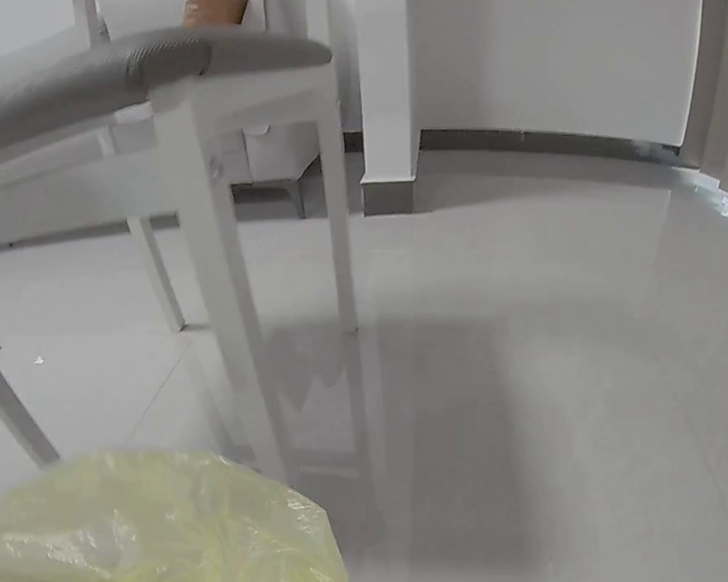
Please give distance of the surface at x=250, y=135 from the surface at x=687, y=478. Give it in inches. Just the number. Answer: 43.5
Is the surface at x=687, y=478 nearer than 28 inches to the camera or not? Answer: Yes
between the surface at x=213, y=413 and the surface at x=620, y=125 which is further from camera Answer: surface at x=620, y=125
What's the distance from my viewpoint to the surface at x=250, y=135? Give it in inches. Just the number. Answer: 41.3
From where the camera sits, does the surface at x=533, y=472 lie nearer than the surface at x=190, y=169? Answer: No
